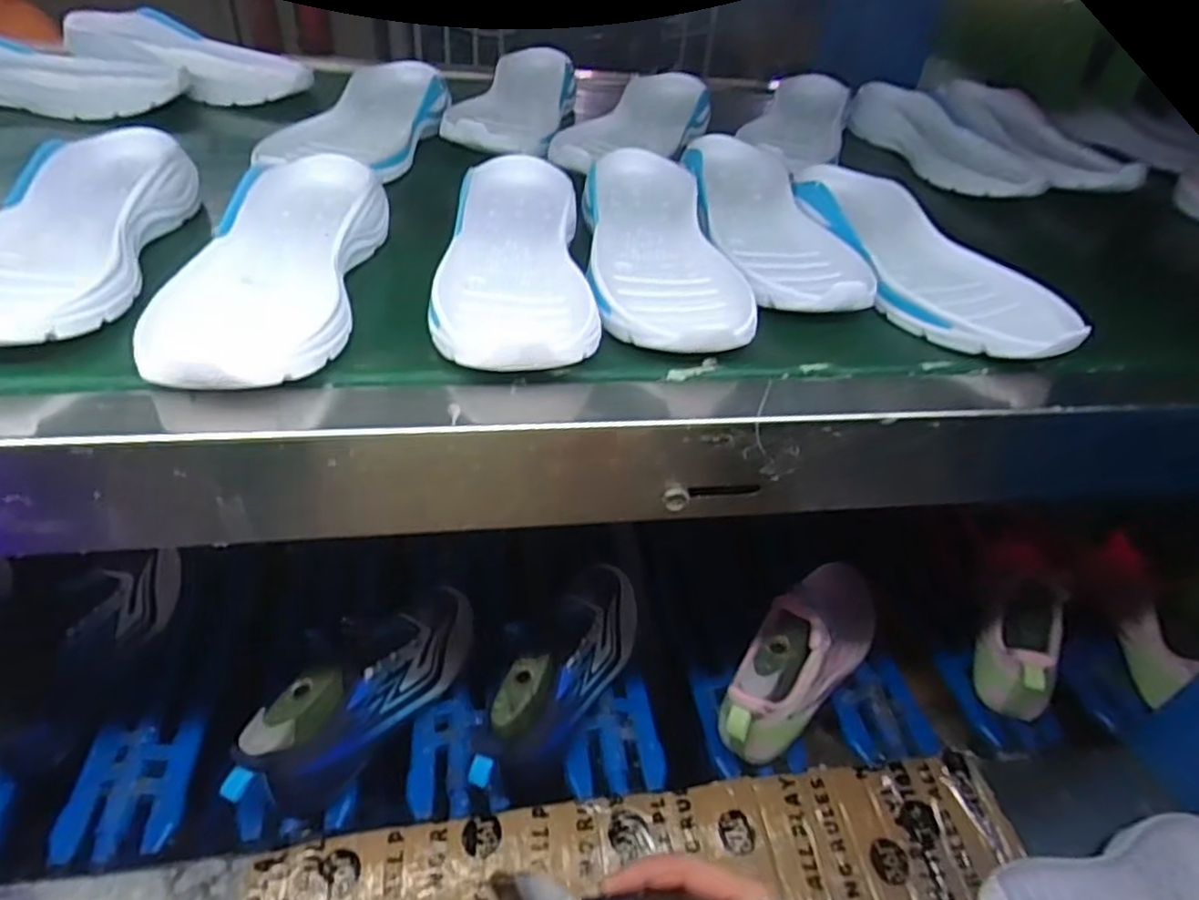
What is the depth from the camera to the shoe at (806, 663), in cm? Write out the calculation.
Opposite edges: (863, 578), (722, 743)
Real size parallel to the image plane ≈ 21.0 cm
Size in pixels = √((863 − 722)² + (743 − 578)²) = 217 px
Focal length ≈ 700 px
Distance = focal length × real size ÷ size in pixels = 700 × 21.0 ÷ 217 = 67.7 cm
